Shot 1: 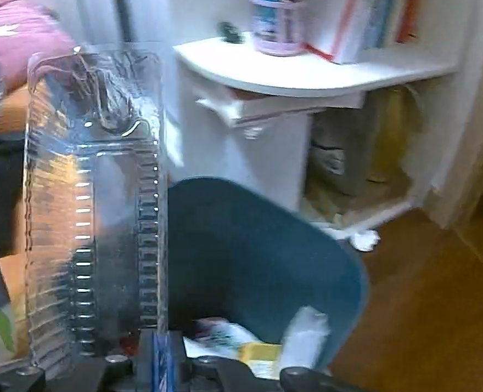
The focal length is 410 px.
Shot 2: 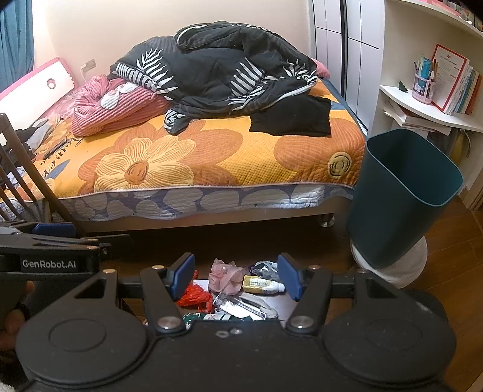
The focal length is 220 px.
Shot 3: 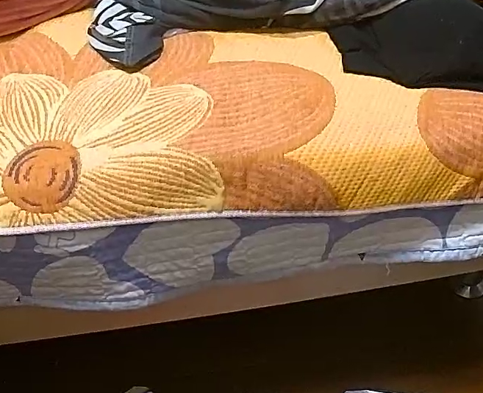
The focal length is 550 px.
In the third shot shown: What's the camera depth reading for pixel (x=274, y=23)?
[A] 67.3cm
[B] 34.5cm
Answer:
[A] 67.3cm
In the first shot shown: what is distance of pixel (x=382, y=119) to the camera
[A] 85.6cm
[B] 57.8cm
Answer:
[A] 85.6cm
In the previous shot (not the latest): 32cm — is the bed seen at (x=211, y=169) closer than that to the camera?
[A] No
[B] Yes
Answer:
[A] No
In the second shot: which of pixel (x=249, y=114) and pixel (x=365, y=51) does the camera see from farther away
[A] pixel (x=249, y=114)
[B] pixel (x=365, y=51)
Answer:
[B] pixel (x=365, y=51)
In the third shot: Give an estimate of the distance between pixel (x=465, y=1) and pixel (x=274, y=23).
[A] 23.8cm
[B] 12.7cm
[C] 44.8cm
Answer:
[A] 23.8cm
